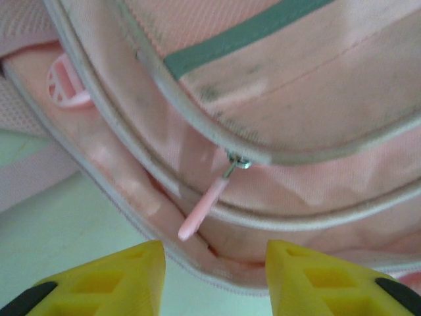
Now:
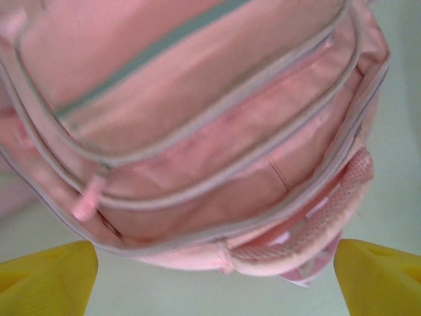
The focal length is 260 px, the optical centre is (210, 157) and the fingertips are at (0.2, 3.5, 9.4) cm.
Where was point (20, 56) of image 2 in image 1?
out of view
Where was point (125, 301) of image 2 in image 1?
out of view
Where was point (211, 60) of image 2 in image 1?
out of view
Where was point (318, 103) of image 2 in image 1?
out of view
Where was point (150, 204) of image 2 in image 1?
[288, 225]
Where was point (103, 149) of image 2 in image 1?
[259, 137]
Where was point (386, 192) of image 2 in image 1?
out of view
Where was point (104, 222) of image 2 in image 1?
[197, 234]
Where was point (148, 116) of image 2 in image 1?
[334, 90]
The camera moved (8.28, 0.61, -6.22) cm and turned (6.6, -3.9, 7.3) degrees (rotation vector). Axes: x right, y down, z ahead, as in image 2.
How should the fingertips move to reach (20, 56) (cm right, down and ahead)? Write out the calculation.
Match in image 1: out of view, so can't triangulate
Depth by eye ≈ 17.2 cm
Right of the camera ≈ -12.8 cm
Down from the camera ≈ -6.8 cm
From the fingertips = (right, down, depth) - fingertips = (-12.8, -6.8, 17.2) - (0.2, 3.5, 9.4) = (-13.0, -10.3, 7.8) cm
Is that point where the fingertips would close? no
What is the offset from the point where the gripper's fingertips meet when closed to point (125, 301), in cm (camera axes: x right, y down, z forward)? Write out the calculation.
Match in image 1: out of view, so can't triangulate
Depth by eye ≈ 21.9 cm
Right of the camera ≈ -7.3 cm
Down from the camera ≈ 12.3 cm
From the fingertips = (right, down, depth) - fingertips = (-7.3, 12.3, 21.9) - (0.2, 3.5, 9.4) = (-7.5, 8.8, 12.5) cm
Is that point where the fingertips would close? no
